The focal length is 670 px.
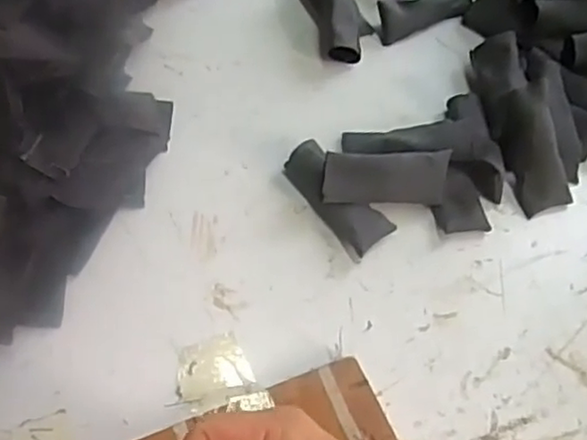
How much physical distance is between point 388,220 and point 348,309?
0.280ft

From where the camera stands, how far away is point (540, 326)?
52.8 centimetres

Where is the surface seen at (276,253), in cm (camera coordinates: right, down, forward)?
(-1.5, 2.7, 53.2)

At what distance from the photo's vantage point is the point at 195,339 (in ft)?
1.58

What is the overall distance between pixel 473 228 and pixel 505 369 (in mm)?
121

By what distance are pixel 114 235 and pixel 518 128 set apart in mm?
344

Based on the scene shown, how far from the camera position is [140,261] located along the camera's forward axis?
0.51 metres

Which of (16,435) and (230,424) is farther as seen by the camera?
(16,435)

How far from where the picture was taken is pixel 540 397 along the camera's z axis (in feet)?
1.64

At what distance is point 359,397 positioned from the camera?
18.29 inches

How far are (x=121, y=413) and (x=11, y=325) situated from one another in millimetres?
101

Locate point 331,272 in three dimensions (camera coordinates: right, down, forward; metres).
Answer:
(0.029, 0.042, 0.529)

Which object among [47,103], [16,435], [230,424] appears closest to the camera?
[230,424]

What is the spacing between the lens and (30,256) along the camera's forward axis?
46.6 cm

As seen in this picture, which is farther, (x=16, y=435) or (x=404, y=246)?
(x=404, y=246)

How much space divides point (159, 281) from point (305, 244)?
4.79 inches

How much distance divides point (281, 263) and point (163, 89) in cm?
20.1

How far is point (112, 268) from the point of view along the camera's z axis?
501mm

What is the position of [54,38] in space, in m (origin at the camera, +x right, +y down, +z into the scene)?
(-0.175, -0.131, 0.481)

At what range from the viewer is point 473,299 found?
1.755ft

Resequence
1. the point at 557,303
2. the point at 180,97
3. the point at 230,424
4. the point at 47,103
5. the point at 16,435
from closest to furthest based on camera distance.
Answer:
the point at 230,424
the point at 16,435
the point at 47,103
the point at 557,303
the point at 180,97

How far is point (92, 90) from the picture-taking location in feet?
1.68
